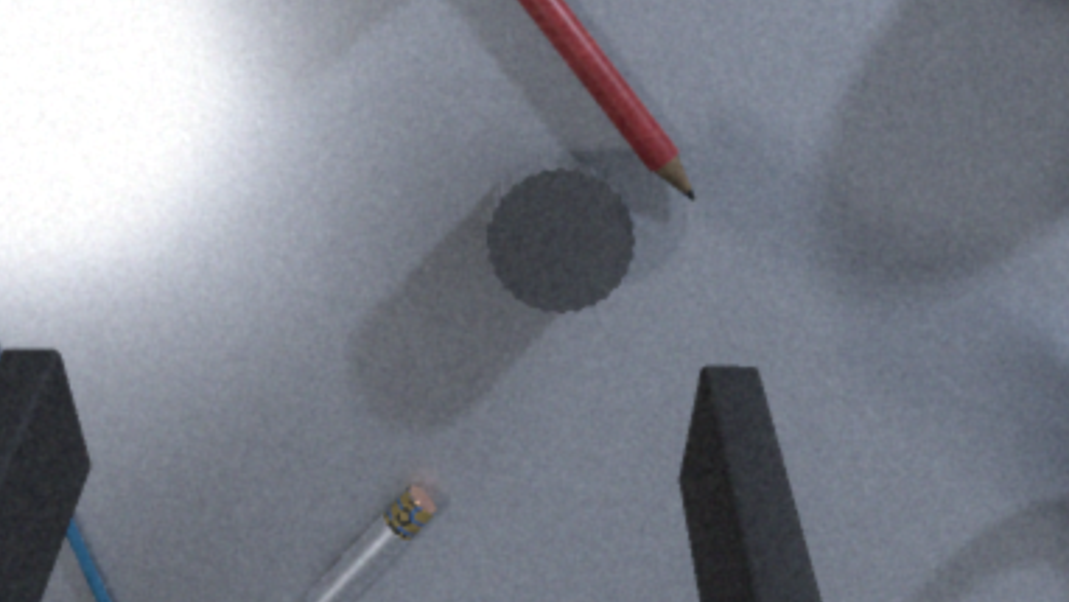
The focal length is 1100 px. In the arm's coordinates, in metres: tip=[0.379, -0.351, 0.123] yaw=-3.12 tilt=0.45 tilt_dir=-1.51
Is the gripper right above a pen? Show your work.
Pen: pixel (555, 21)
Where the gripper would land: (448, 187)
Error right in the image ≈ 0.026 m
Error up in the image ≈ 0.044 m
Image right, in the arm's axes = (cos(yaw), sin(yaw)) = (cos(-3.12), sin(-3.12)) = (-1.000, -0.022)
Image up, in the arm's axes = (-sin(yaw), cos(yaw)) = (0.022, -1.000)
Move = error right × image right + error up × image up = 0.026 × (-1.000, -0.022) + 0.044 × (0.022, -1.000) = (-0.025, -0.045) m
New position = tip + move = (0.379, -0.351) + (-0.025, -0.045) = (0.354, -0.396) m
Distance to move = √((-0.025)² + (-0.045)²) = 0.051 m
Lined up (within 0.02 m)? 0.051 ≥ 0.02, so no
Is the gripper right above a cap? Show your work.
Cap: pixel (558, 233)
Where the gripper would land: (448, 187)
Error right in the image ≈ 0.028 m
Error up in the image ≈ -0.007 m
Image right, in the arm's axes = (cos(yaw), sin(yaw)) = (cos(-3.12), sin(-3.12)) = (-1.000, -0.022)
Image up, in the arm's axes = (-sin(yaw), cos(yaw)) = (0.022, -1.000)
Move = error right × image right + error up × image up = 0.028 × (-1.000, -0.022) + (-0.007) × (0.022, -1.000) = (-0.028, 0.006) m
New position = tip + move = (0.379, -0.351) + (-0.028, 0.006) = (0.351, -0.345) m
Distance to move = √((-0.028)² + 0.006²) = 0.029 m
Lined up (within 0.02 m)? 0.029 ≥ 0.02, so no
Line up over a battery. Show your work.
Battery: pixel (370, 553)
Where the gripper would land: (448, 187)
Error right in the image ≈ -0.019 m
Error up in the image ≈ -0.101 m
Image right, in the arm's axes = (cos(yaw), sin(yaw)) = (cos(-3.12), sin(-3.12)) = (-1.000, -0.022)
Image up, in the arm's axes = (-sin(yaw), cos(yaw)) = (0.022, -1.000)
Move = error right × image right + error up × image up = -0.019 × (-1.000, -0.022) + (-0.101) × (0.022, -1.000) = (0.017, 0.101) m
New position = tip + move = (0.379, -0.351) + (0.017, 0.101) = (0.396, -0.250) m
Distance to move = √(0.017² + 0.101²) = 0.102 m
Lined up already (within 0.02 m)? 0.102 ≥ 0.02, so no
